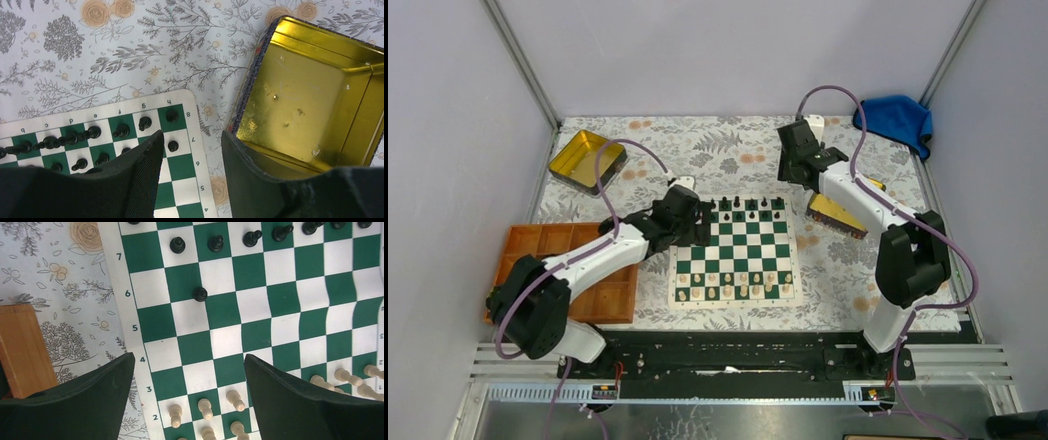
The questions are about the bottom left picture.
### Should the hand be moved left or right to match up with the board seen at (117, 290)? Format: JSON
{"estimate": "left"}

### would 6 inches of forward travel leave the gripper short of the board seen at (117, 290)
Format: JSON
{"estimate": false}

